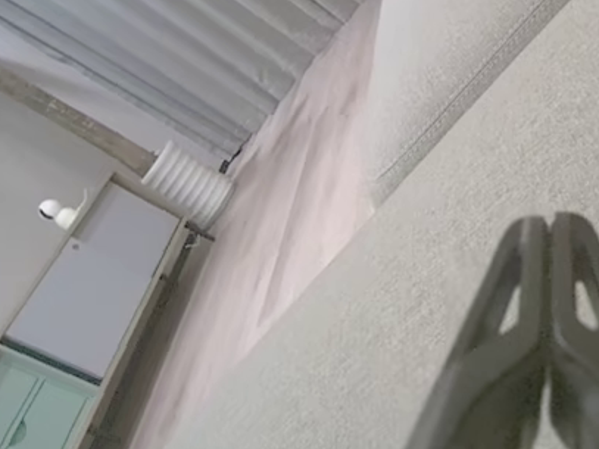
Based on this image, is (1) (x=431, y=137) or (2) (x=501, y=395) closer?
(2) (x=501, y=395)

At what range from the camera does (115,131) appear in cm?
374.7

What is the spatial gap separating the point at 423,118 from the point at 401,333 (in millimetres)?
354

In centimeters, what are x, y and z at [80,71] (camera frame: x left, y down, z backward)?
(110.3, -81.5, -430.9)

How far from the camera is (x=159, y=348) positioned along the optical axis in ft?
10.17

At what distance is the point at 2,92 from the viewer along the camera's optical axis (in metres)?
3.69

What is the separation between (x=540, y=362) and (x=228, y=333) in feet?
7.40

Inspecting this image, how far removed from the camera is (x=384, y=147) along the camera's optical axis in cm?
67.8

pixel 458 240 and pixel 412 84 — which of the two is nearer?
pixel 458 240

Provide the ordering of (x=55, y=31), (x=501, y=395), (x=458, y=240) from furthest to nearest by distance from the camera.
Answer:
(x=55, y=31)
(x=458, y=240)
(x=501, y=395)

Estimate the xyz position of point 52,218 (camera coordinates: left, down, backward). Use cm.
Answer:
(93.6, -3.2, -332.6)

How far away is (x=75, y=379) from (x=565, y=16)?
245.5cm

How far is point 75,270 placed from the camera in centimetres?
290.5

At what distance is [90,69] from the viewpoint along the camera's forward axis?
429.3 cm

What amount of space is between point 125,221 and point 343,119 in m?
1.06

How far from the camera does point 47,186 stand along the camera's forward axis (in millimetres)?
3549

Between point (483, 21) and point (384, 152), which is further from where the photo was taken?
point (384, 152)

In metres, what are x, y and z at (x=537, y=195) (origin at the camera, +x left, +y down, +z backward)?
(-0.091, -0.011, -0.276)

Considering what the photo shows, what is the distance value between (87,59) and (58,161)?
32.35 inches

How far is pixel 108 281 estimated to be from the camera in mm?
2946

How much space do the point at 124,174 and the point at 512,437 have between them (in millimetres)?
3402

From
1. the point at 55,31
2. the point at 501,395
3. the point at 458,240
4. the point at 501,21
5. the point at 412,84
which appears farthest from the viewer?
the point at 55,31

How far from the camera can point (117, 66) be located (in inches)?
168.16
